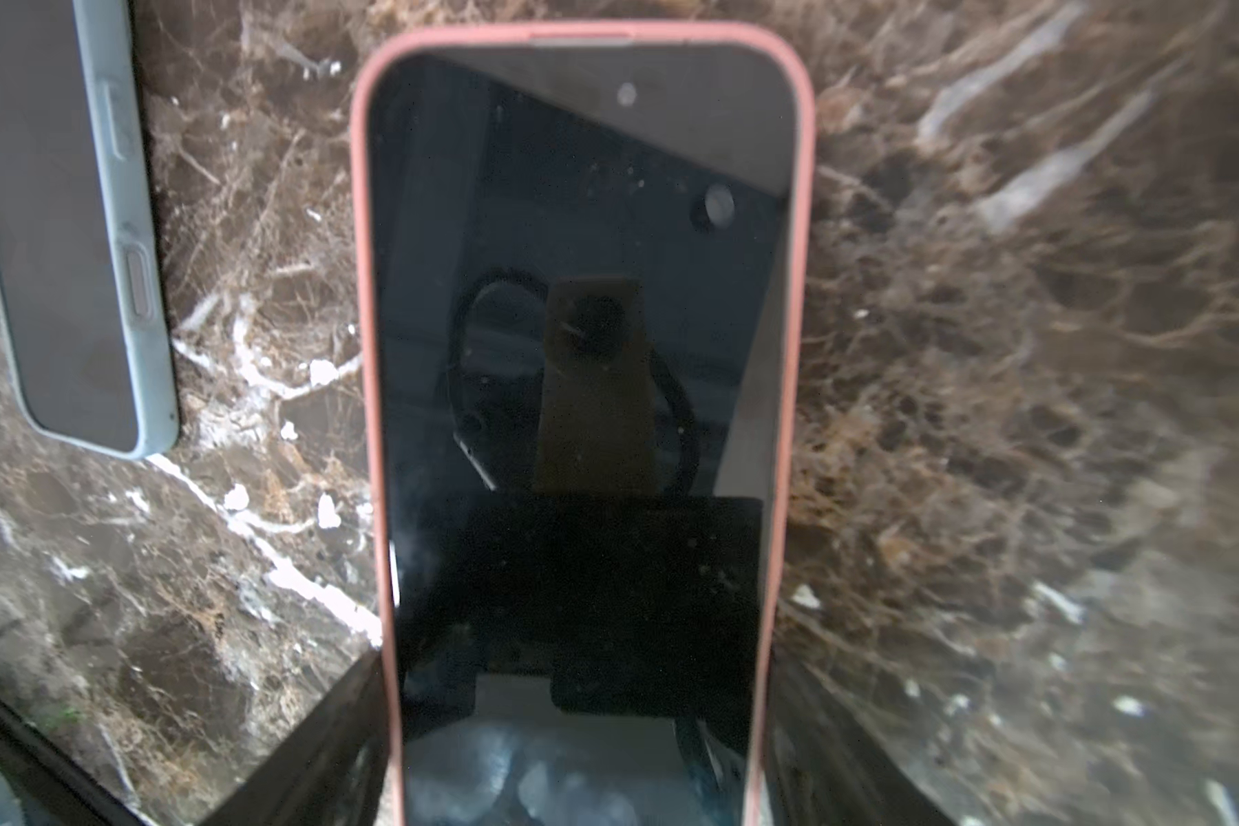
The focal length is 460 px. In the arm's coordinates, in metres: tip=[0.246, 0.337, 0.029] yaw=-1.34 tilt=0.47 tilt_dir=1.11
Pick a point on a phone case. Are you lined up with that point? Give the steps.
Phone case: at (126, 239)
Going straight down, the gripper lands at: (579, 674)
Error right in the picture ≈ -0.143 m
Error up in the picture ≈ 0.088 m
Picture right, in the arm's axes = (cos(yaw), sin(yaw)) = (cos(-1.34), sin(-1.34)) = (0.229, -0.973)
Picture up, in the arm's axes = (-sin(yaw), cos(yaw)) = (0.973, 0.229)
Move = error right * picture right + error up * picture up = -0.143 * (0.229, -0.973) + 0.088 * (0.973, 0.229) = (0.053, 0.159) m
Goal = tip + move = (0.246, 0.337) + (0.053, 0.159) = (0.299, 0.496) m
Length of the move = sqrt(0.053^2 + 0.159^2) = 0.168 m
Lined up (within 0.02 m)? 0.168 >= 0.02, so no
